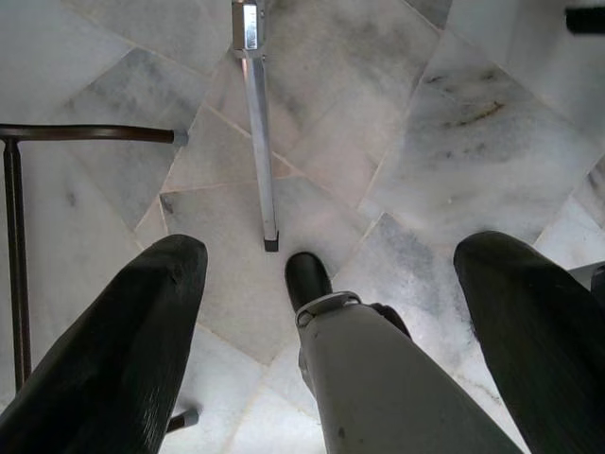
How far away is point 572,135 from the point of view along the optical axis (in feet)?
2.040

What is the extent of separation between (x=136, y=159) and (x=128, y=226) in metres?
0.108

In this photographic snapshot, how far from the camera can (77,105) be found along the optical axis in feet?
1.966

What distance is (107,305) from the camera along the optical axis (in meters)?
0.067

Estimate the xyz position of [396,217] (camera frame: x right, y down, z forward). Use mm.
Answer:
(144, -18, 619)

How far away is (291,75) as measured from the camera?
610mm

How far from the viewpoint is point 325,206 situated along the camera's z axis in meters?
0.615

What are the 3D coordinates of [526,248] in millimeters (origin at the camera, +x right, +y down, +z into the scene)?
(51, 5, 89)

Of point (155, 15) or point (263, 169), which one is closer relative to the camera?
point (263, 169)

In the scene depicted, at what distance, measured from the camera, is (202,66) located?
604 millimetres

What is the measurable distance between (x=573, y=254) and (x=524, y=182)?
0.147 metres

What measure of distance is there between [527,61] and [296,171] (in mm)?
420

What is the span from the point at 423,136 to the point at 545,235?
26.2 centimetres

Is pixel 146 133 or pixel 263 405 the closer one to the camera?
pixel 146 133

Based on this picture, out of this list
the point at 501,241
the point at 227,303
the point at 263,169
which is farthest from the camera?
the point at 227,303

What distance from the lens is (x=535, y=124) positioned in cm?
62.0

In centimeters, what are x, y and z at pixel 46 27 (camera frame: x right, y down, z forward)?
(-41.6, -31.9, 59.6)

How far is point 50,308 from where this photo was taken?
0.603 metres

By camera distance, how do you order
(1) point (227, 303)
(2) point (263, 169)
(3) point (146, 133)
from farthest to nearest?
(1) point (227, 303), (3) point (146, 133), (2) point (263, 169)

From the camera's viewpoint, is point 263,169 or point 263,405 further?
point 263,405

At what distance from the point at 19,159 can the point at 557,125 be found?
0.798 meters

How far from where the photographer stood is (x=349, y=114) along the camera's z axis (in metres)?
0.613

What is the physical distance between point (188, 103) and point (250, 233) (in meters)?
0.230
